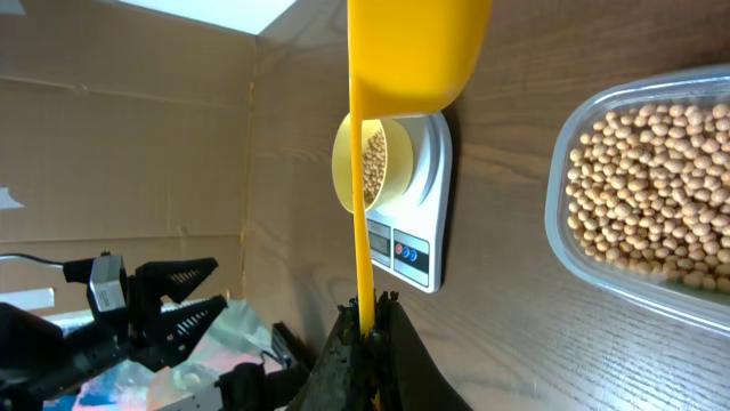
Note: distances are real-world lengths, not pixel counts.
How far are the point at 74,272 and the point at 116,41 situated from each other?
0.804 m

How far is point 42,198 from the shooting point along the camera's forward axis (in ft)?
2.936

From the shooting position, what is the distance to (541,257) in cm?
31.7

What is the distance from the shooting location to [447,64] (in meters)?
0.110

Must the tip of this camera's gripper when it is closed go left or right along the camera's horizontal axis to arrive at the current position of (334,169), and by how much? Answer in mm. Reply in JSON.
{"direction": "left", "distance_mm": 33}

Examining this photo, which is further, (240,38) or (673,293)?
(240,38)

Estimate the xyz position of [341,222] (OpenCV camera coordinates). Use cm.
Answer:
(-3.3, 3.1, 62.0)

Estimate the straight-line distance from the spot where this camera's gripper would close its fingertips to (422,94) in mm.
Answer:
73

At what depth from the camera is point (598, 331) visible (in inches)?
10.89

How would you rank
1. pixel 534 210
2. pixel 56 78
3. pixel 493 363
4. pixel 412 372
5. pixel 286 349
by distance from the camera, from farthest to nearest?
pixel 56 78 → pixel 286 349 → pixel 493 363 → pixel 534 210 → pixel 412 372

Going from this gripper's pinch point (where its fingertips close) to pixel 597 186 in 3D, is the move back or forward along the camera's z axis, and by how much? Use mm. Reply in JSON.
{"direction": "forward", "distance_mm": 125}

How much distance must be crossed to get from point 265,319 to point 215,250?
287 millimetres

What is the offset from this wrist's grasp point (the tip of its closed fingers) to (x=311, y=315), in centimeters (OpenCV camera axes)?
(-9.6, 18.3, 62.5)

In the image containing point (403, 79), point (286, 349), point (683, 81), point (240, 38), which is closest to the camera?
point (403, 79)

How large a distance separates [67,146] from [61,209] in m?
0.158

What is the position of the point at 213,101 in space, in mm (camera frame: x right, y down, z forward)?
(-421, -292, 1051)

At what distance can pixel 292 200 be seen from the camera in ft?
2.664

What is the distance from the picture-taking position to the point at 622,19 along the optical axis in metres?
0.264

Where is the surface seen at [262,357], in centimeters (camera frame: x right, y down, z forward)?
(-19.7, 30.9, 73.8)

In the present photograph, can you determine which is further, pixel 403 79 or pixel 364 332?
pixel 403 79

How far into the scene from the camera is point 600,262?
0.219 m

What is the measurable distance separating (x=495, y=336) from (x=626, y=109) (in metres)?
0.236

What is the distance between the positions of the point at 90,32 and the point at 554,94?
107.1 centimetres

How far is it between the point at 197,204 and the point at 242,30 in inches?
20.37

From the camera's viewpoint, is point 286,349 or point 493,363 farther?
point 286,349

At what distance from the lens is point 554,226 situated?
0.760 feet

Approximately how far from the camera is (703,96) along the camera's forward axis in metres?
0.181
